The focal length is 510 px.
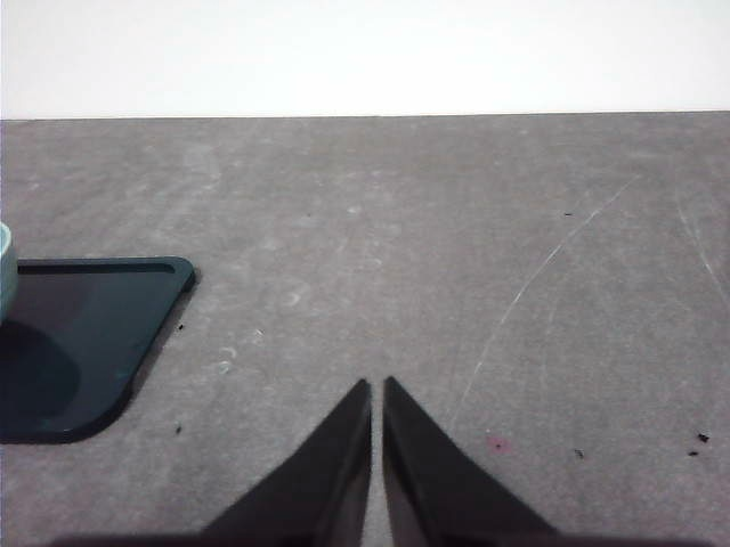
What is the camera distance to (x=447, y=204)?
459 millimetres

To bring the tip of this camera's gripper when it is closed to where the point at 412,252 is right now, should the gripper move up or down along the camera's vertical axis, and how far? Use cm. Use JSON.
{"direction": "up", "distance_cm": 4.5}

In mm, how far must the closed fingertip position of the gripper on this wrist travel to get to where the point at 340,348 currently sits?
184

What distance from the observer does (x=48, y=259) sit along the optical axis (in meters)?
0.399

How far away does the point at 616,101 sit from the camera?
658mm

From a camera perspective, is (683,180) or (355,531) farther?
(683,180)

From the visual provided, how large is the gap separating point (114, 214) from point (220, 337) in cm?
21.8

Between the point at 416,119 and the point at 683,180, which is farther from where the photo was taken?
the point at 416,119

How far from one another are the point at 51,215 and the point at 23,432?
27.1 centimetres

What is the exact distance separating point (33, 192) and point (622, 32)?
67.2cm

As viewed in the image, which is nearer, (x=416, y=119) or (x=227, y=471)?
(x=227, y=471)

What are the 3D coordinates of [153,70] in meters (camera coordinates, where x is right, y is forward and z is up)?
(-0.285, 0.667, 0.261)

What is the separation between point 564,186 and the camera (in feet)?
1.588

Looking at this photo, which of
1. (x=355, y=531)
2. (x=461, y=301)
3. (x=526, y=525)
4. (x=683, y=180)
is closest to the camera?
(x=526, y=525)

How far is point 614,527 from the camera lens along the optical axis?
0.211 metres

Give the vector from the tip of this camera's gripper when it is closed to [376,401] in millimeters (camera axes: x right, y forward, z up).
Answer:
(1, 147, -39)

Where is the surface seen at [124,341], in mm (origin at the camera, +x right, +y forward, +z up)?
(-151, 313, -42)

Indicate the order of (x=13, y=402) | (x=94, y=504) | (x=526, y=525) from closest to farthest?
(x=526, y=525) → (x=94, y=504) → (x=13, y=402)

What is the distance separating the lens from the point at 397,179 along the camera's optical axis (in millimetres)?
508

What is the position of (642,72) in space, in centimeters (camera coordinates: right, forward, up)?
(33.1, 63.8, 24.7)

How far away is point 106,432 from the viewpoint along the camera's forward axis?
0.259 m

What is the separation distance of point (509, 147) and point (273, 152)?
0.264 m

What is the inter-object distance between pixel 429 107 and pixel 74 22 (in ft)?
1.498

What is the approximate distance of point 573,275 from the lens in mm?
362

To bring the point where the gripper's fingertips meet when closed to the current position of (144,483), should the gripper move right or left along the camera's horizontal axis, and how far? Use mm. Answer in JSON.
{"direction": "left", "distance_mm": 105}

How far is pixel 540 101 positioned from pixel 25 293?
595 mm

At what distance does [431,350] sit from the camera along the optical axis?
0.988 feet
